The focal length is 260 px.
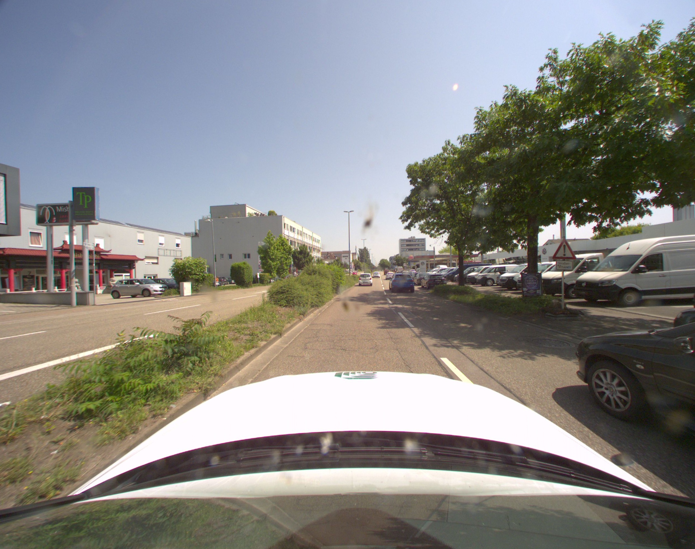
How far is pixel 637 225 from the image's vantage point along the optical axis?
67.8 m

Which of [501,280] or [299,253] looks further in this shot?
[299,253]

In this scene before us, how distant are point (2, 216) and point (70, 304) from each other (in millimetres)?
5896

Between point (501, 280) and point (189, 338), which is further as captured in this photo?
point (501, 280)

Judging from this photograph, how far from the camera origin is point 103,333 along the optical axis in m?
6.24

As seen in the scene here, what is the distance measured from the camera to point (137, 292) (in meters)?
19.6

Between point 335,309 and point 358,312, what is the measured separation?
4.72 ft

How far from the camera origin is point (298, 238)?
225ft

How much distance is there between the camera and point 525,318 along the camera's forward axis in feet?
28.4

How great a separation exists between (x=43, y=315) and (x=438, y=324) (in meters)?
15.1

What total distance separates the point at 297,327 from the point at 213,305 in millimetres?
7028

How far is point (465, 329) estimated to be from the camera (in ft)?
23.9

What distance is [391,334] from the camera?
6669mm

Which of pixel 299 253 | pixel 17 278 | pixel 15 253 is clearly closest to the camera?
pixel 15 253

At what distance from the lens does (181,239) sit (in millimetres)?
46655

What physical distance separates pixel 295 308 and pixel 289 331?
90.8 inches

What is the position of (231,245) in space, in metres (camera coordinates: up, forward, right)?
(6.32, 59.63, -27.74)

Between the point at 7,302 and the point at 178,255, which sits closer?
the point at 7,302

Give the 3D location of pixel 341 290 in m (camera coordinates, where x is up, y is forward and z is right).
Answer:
(-1.29, 19.57, -0.82)

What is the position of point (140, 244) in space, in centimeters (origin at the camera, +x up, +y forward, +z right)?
(410, 3853, -3146)

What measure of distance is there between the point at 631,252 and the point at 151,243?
52.3 metres

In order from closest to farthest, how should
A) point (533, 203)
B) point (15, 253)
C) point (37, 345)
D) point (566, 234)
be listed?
point (37, 345) < point (533, 203) < point (566, 234) < point (15, 253)

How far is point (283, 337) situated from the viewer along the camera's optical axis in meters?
6.43
